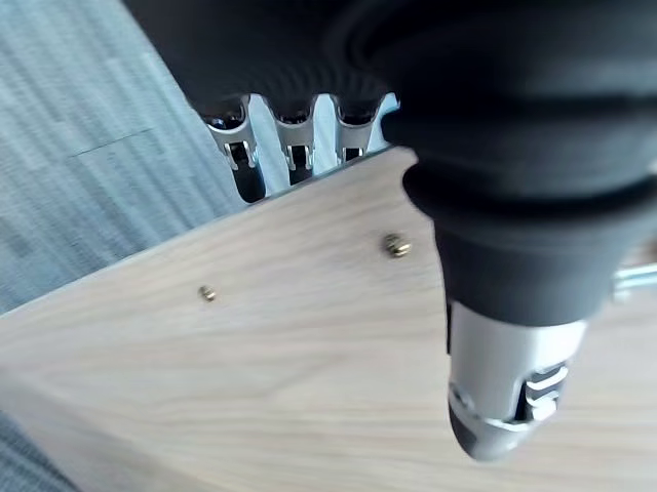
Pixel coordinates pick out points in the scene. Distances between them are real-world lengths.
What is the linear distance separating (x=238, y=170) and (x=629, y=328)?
0.16 meters

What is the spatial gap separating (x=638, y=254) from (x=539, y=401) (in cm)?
4.3

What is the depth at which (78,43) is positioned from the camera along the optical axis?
2.363ft

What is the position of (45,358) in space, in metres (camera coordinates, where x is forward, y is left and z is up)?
(0.267, 0.251, -0.090)

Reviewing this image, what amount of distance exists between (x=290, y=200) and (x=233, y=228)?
34 millimetres

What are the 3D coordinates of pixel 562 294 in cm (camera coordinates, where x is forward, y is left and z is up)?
(5.2, -3.7, -0.7)

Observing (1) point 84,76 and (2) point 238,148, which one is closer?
(2) point 238,148

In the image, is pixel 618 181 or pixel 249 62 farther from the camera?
pixel 249 62

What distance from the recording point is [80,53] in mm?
720

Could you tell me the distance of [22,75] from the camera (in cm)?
61.1

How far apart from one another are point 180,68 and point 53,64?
0.91 metres

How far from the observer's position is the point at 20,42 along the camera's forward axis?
0.62 m

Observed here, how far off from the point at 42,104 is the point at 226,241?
809mm

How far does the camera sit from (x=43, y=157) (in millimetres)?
619

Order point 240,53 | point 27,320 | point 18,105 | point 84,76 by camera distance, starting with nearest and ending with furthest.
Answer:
point 240,53
point 27,320
point 18,105
point 84,76

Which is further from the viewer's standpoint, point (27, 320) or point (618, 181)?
point (27, 320)

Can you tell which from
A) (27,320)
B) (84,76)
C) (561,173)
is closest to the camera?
(561,173)

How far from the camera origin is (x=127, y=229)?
737 millimetres

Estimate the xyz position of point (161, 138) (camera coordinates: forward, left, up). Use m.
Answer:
(0.870, 0.489, 0.324)

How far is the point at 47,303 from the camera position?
222 mm

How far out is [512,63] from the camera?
0.126 feet

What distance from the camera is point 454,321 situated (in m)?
0.07

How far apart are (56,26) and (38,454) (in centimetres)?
88.1
